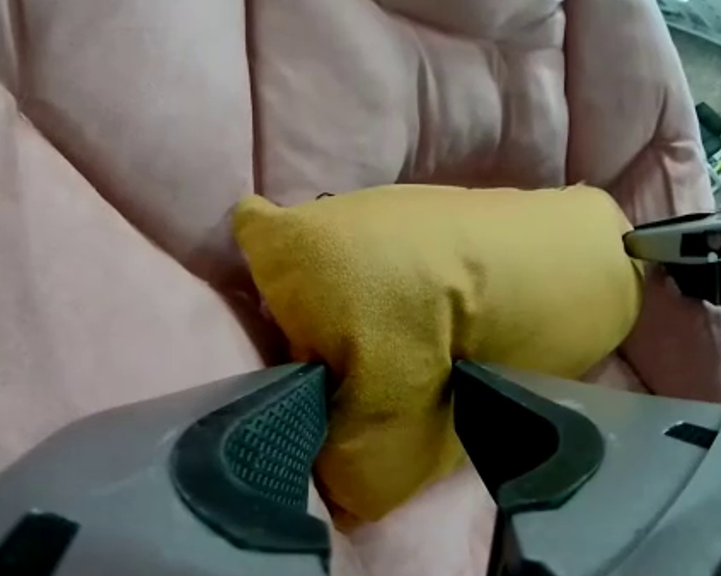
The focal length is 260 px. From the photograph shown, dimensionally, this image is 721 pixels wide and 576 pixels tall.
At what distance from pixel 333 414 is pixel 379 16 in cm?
23.9

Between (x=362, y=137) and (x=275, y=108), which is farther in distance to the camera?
(x=362, y=137)

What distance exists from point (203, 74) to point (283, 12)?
0.07m

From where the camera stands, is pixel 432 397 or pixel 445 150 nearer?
pixel 432 397

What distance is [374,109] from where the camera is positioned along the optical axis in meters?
0.15

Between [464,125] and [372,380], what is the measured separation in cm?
21.2

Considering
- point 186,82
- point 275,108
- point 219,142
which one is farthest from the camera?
point 275,108

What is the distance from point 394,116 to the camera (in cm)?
15.6

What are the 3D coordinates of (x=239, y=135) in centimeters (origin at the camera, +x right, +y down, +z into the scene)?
(-6.5, -7.6, 11.5)

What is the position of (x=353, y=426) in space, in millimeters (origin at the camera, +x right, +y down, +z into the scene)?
(-3, 52, 94)

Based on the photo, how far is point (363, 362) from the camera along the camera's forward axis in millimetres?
88

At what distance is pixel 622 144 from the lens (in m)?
0.18

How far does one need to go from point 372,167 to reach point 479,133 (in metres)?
0.12

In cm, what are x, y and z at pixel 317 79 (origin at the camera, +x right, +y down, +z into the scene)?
(-3.0, -12.4, 12.5)

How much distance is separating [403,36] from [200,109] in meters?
0.16

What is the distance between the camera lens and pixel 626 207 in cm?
20.8

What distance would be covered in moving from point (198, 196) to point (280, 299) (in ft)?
0.20

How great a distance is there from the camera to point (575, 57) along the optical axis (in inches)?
6.42

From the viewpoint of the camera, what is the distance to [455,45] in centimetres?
15.1

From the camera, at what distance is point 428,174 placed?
20.1cm

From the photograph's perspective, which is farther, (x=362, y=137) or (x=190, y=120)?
(x=362, y=137)

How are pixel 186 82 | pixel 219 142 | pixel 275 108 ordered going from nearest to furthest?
pixel 186 82
pixel 219 142
pixel 275 108

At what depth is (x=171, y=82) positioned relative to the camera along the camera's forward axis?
7.1 centimetres
